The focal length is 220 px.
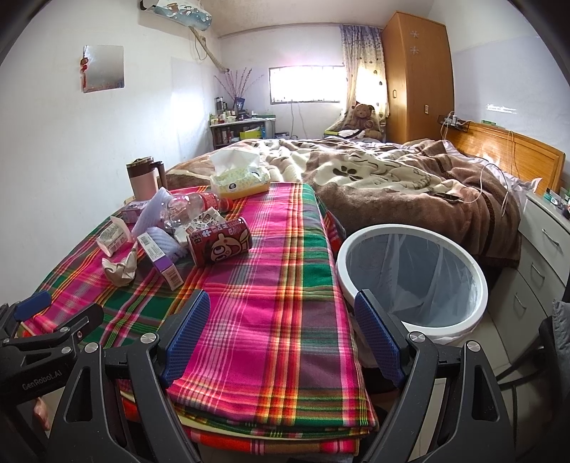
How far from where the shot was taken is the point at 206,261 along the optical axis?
0.282 m

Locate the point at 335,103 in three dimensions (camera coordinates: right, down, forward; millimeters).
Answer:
(700, -1663, 2318)

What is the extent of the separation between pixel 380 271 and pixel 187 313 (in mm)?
372

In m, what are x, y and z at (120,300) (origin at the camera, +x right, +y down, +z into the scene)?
(-0.219, 0.089, 0.237)

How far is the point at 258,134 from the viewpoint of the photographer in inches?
91.34

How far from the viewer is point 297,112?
2.471 metres

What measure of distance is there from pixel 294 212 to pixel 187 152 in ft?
6.642

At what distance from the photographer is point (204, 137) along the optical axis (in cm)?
225.9

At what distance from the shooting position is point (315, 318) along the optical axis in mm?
213

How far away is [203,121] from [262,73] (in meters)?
1.010

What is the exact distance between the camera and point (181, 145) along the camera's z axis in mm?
1879

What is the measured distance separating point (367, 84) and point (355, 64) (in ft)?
0.967

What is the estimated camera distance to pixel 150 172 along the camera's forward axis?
521mm

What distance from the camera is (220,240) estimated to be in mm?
285

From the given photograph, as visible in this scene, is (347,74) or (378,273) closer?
(378,273)

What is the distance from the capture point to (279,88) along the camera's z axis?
2335mm

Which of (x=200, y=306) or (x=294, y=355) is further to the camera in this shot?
(x=294, y=355)

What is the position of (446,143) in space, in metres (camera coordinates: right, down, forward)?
(1.338, -0.743, 1.255)

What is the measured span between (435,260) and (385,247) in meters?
0.104

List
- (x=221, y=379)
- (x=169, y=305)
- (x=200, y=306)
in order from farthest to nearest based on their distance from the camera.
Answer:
(x=169, y=305)
(x=221, y=379)
(x=200, y=306)

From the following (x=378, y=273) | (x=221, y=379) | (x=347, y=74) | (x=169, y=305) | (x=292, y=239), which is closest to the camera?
(x=221, y=379)

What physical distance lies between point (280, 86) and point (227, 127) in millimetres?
872

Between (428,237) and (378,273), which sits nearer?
(428,237)
